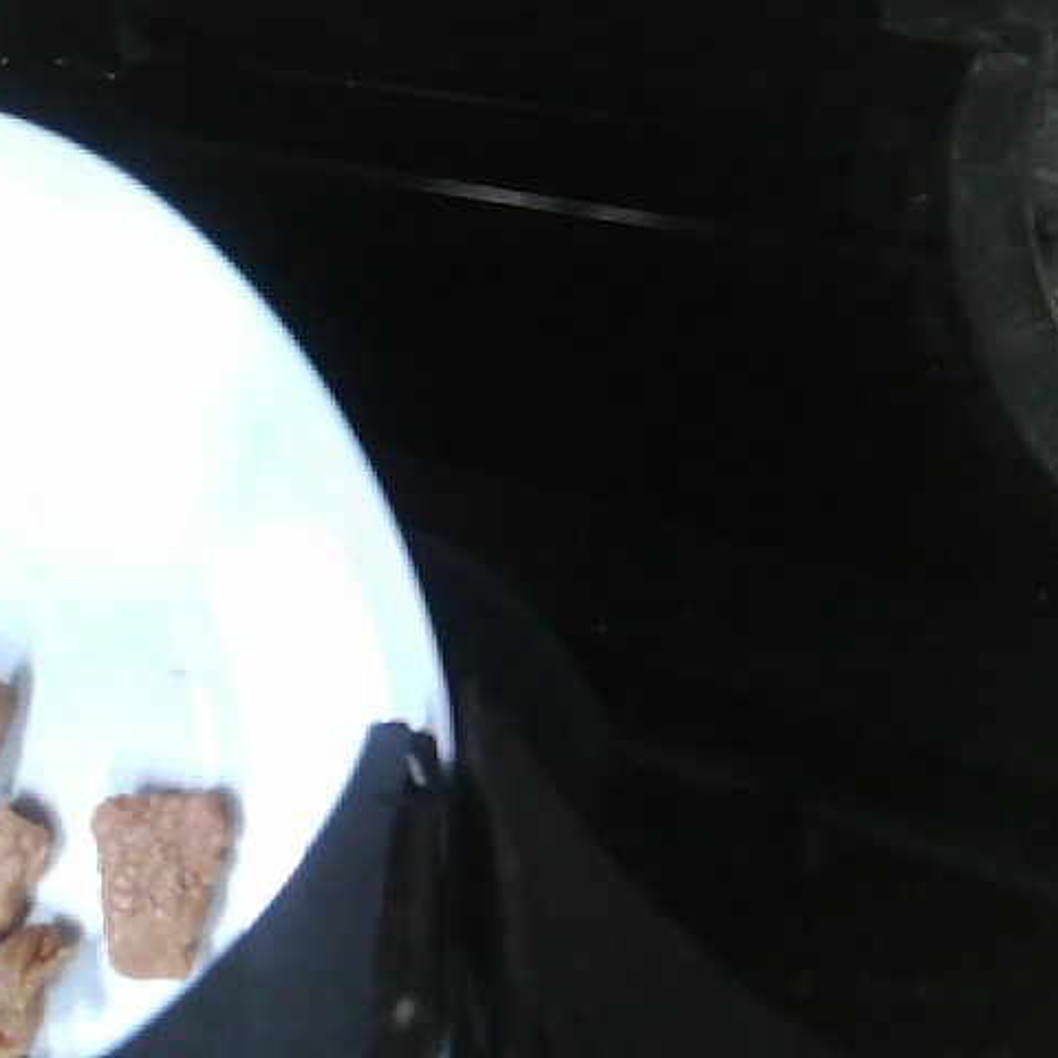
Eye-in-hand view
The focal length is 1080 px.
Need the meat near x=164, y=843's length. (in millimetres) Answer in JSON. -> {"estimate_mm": 23}
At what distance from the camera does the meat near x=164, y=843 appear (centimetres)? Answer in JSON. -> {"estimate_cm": 14.4}
